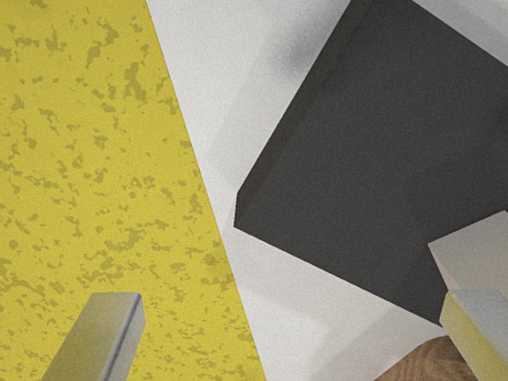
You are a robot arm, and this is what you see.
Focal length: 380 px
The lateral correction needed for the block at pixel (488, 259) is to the right.
